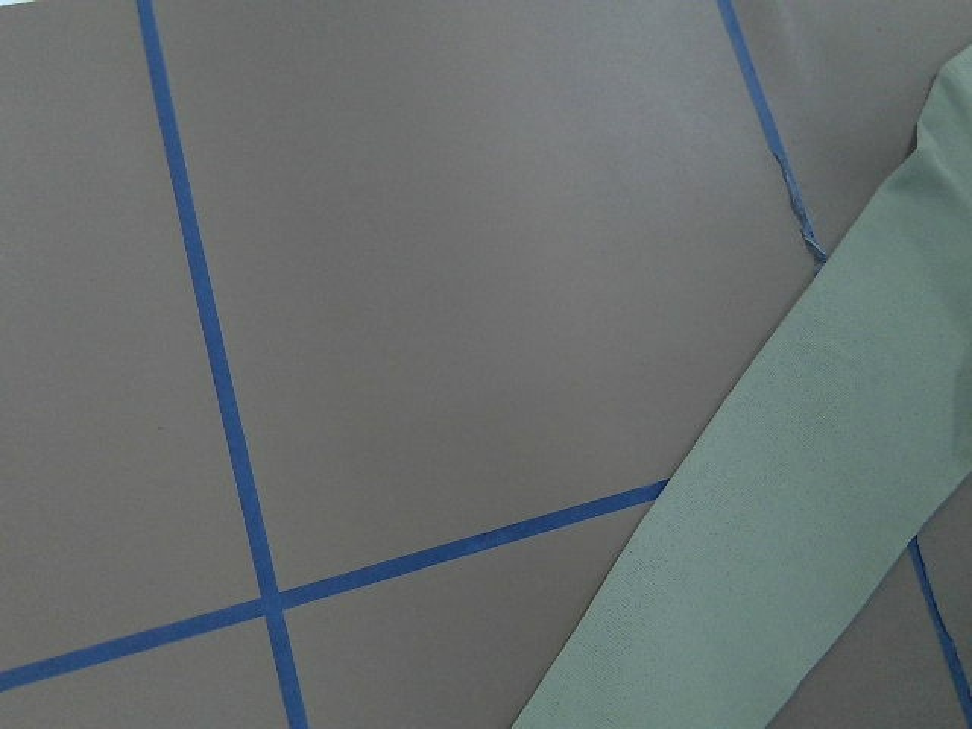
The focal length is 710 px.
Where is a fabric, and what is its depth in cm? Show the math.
Location: (839, 441)
Opposite edges: (737, 384), (930, 513)
Size in pixels = sqrt((930 - 737)^2 + (513 - 384)^2) = 232 px
Real size: about 15.6 cm
Distance from the camera = focal length * real size / size in pixels = 710 * 15.6 / 232 = 47.7 cm
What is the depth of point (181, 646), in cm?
39.0
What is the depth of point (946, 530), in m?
0.47
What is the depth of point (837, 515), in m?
0.46
